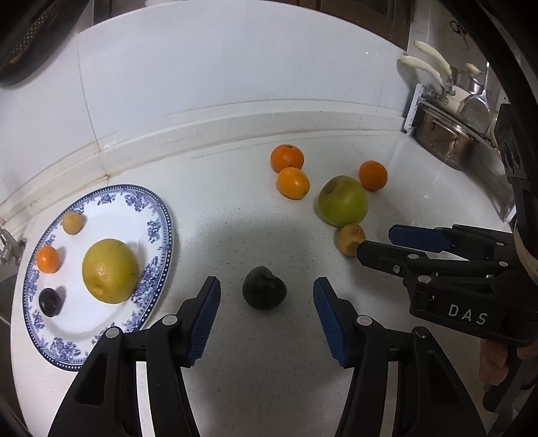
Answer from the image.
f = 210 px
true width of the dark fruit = 29 mm
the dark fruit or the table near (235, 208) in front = the dark fruit
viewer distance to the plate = 180 mm
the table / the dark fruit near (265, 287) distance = 103 mm
